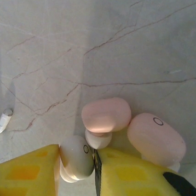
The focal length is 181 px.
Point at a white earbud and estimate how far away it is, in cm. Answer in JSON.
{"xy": [77, 157], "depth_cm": 8.4}
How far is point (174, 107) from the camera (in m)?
0.072
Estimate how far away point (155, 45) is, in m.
0.071
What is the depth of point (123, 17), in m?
0.074
